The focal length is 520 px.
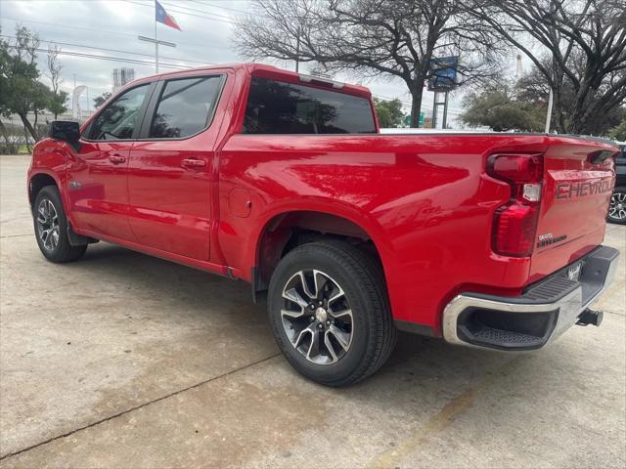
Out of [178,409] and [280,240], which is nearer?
[178,409]

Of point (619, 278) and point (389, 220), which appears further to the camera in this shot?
point (619, 278)

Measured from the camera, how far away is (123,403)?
2.74 m

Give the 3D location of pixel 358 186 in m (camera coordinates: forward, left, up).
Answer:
(2.63, -0.23, 0.25)

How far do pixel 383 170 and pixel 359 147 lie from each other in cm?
20

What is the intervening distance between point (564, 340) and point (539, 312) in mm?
1946

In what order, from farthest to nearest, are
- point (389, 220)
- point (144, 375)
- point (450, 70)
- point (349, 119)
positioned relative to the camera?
point (450, 70)
point (349, 119)
point (144, 375)
point (389, 220)

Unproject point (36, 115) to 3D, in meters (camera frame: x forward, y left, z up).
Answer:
(37.66, 20.13, 8.66)

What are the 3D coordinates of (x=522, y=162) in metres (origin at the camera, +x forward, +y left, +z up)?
(2.19, -0.89, 0.30)

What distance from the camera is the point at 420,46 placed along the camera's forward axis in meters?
18.7

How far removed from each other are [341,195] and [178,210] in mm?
1497

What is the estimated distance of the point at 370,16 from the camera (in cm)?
1736

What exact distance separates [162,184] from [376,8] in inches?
589

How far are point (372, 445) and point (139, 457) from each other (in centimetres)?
108

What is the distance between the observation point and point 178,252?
384 centimetres

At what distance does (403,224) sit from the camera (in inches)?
97.5

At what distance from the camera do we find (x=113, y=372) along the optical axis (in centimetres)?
306

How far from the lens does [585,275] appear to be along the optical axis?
323 centimetres

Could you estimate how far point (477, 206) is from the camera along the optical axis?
2.25 meters

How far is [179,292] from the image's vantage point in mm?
4648

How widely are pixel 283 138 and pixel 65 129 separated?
2.64m

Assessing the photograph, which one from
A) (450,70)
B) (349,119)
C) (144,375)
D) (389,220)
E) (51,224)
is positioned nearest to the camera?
(389,220)

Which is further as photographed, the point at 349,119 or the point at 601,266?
the point at 349,119
